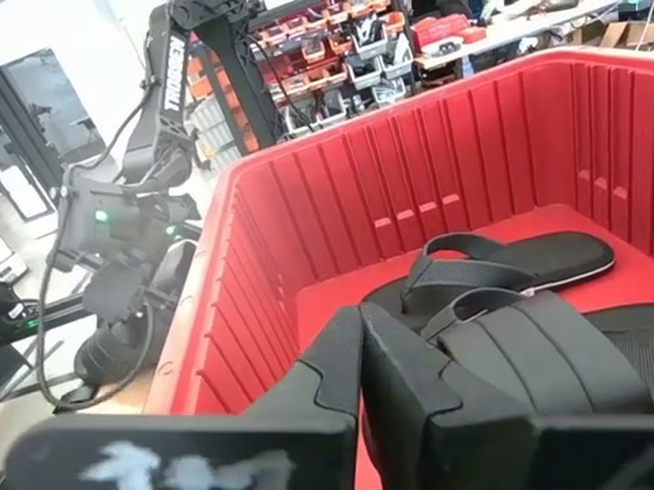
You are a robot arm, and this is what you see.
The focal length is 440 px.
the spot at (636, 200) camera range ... 18.2 in
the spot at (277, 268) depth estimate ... 22.0 in
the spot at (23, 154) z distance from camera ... 25.2 in
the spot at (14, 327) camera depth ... 31.2 in
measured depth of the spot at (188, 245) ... 23.2 in
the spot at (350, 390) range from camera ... 2.5 in
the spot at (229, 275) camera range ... 13.6 in
